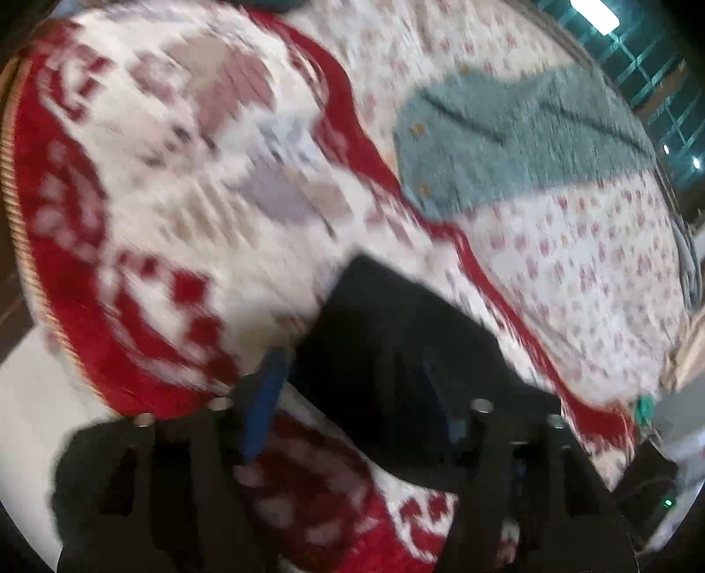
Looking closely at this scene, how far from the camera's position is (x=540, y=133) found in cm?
37.2

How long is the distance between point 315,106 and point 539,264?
19.41 inches

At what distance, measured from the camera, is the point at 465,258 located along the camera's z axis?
0.417m

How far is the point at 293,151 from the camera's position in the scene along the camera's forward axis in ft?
1.054

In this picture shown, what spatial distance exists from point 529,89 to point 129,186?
2.056 ft

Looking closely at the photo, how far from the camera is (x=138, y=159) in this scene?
162 millimetres

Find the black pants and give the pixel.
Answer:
(396, 352)

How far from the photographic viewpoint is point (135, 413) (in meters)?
0.101

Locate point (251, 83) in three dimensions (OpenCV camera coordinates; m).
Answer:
(-0.112, -0.233, 0.230)

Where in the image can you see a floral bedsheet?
[595, 264]

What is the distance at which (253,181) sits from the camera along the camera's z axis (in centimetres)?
23.6

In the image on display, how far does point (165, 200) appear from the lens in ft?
0.578

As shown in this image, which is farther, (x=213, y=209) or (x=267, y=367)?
(x=213, y=209)

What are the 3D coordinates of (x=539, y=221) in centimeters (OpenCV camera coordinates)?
(37.7, -13.2, 42.8)

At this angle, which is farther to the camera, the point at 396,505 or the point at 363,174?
the point at 363,174

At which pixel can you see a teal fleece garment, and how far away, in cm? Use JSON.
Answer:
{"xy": [520, 136], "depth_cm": 38.5}

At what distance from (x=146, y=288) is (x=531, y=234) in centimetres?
57.7

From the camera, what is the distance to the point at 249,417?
0.241 feet

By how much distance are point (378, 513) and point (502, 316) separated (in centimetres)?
35.3

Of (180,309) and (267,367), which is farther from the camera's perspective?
(180,309)
